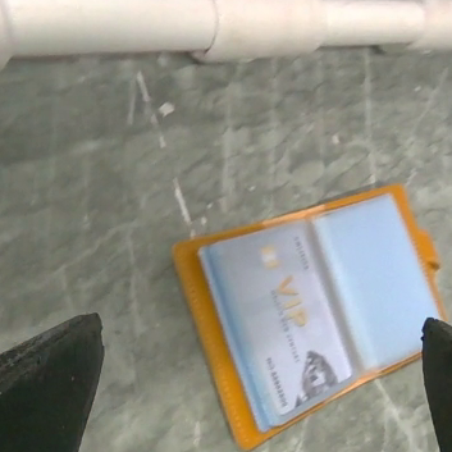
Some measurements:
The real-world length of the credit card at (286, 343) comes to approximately 9.2 cm.
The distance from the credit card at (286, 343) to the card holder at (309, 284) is 3.6 cm.
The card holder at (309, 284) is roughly 10.1 cm across.
